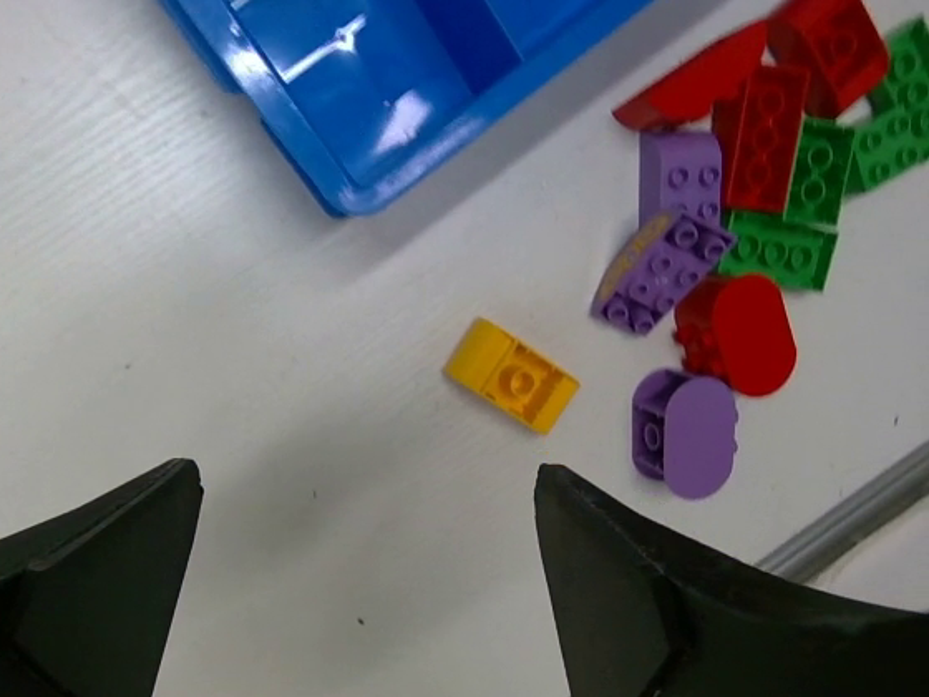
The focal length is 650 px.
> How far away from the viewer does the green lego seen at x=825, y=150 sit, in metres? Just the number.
0.312
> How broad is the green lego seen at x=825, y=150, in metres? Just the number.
0.026
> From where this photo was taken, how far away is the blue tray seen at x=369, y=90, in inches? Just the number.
11.3
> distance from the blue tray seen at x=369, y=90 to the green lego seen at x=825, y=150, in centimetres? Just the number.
22.3
